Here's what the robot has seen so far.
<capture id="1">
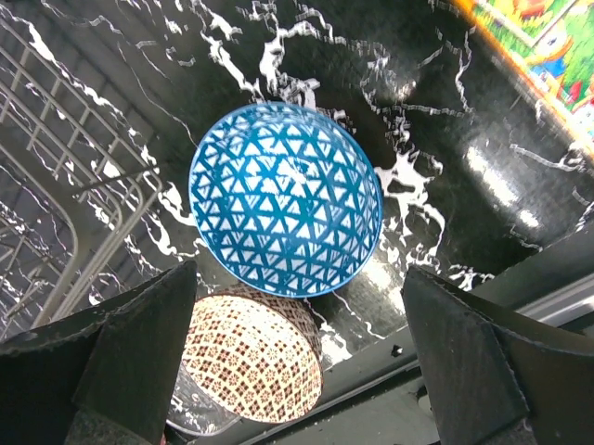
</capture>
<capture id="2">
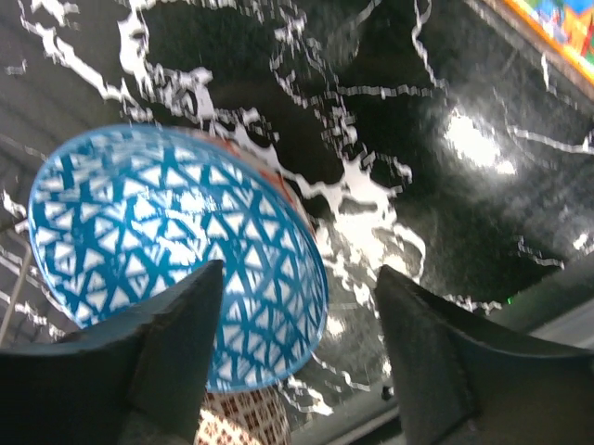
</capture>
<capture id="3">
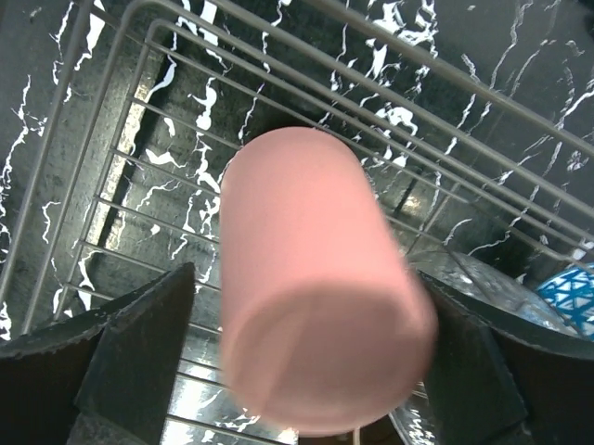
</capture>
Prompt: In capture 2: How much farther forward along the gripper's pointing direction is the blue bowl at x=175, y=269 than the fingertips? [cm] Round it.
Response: 2

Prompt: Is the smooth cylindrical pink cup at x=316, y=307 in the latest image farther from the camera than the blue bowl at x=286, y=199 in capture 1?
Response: no

